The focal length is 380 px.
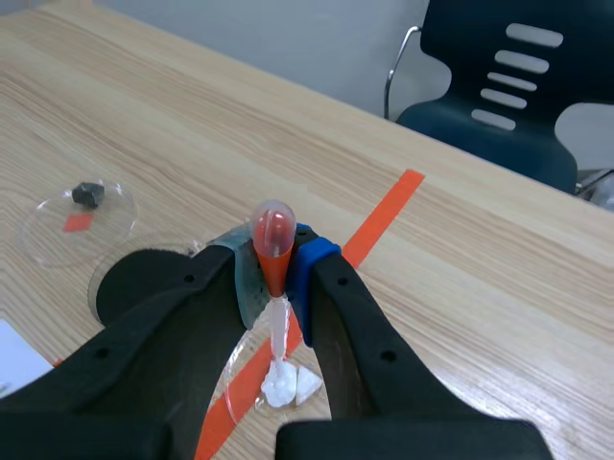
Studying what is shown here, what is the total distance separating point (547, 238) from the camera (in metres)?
0.333

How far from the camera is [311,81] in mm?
1044

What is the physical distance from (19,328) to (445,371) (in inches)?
11.69

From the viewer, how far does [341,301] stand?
8.0cm

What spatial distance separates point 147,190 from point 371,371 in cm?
33.5

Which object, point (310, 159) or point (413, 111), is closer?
point (310, 159)

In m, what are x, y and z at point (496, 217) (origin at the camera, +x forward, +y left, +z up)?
(0.345, -0.169, 0.010)

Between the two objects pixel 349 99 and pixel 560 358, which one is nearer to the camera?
pixel 560 358

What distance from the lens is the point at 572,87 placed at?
77.5cm

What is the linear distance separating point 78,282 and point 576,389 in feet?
1.197

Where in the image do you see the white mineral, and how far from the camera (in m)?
(285, 386), 0.231 m

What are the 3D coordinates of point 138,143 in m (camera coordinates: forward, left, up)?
(0.390, 0.183, 0.089)

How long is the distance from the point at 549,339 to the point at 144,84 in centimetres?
49.9

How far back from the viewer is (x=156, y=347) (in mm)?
69

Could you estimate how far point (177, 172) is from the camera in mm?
365

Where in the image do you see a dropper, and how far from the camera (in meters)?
(273, 233), 0.099 meters

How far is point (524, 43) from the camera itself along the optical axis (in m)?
0.767

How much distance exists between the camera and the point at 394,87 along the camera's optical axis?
3.341ft

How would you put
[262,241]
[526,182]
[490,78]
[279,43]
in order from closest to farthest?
1. [262,241]
2. [526,182]
3. [490,78]
4. [279,43]
